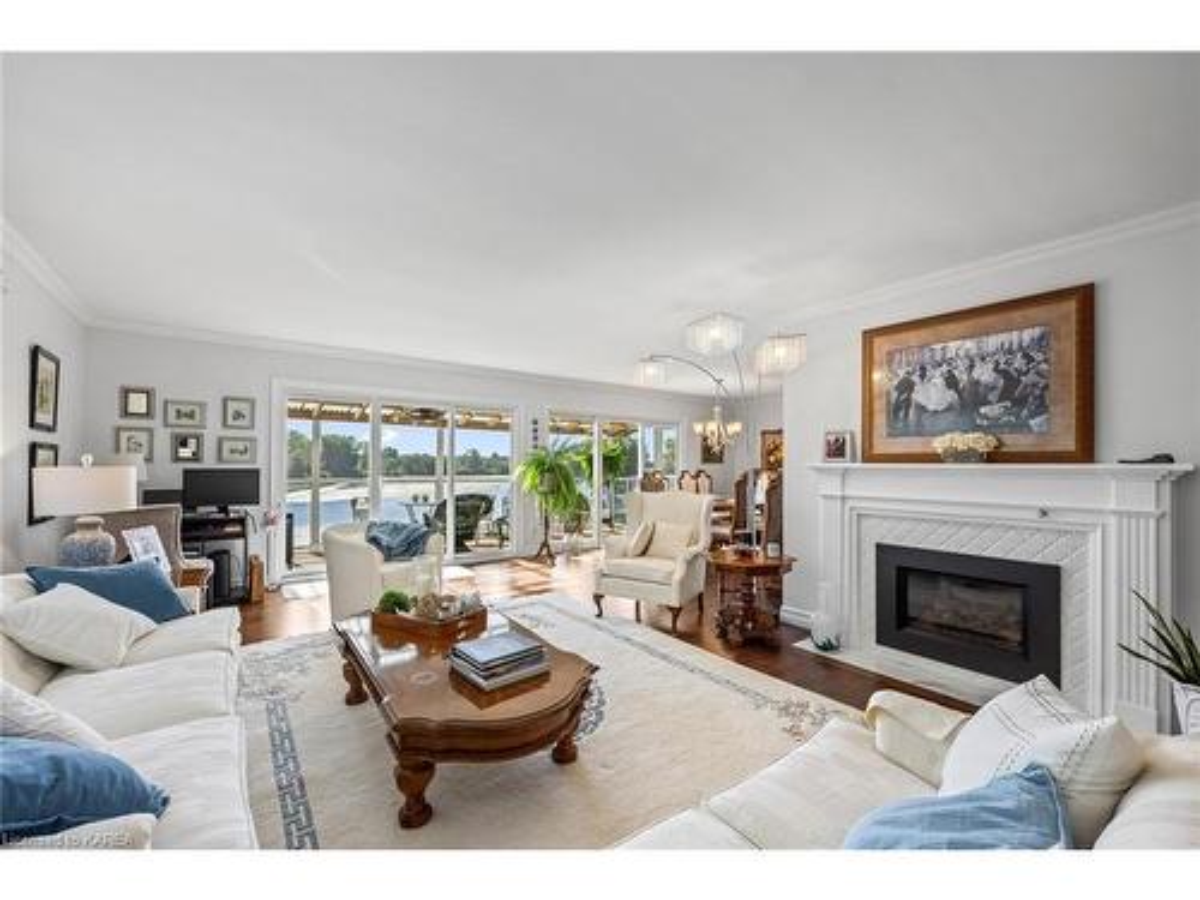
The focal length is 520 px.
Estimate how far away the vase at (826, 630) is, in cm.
346.1
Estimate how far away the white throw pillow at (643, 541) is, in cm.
441.4
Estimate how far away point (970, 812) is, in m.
0.84
